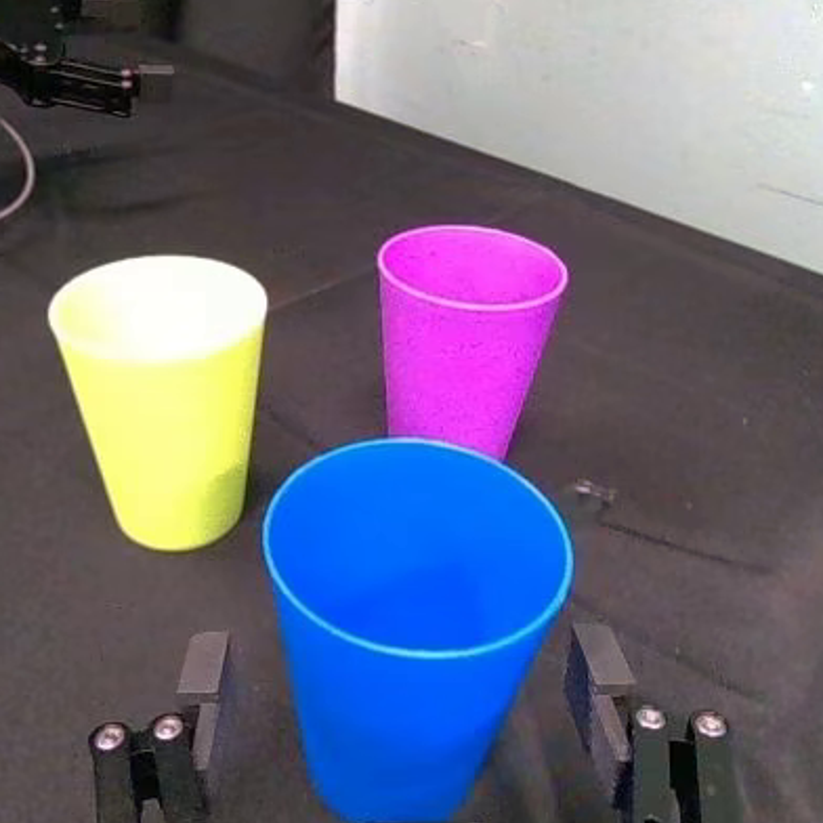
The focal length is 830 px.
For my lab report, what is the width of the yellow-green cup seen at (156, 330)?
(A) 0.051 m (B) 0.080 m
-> A
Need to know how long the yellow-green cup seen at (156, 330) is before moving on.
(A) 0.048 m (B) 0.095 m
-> B
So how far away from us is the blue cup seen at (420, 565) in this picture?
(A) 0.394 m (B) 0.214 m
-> B
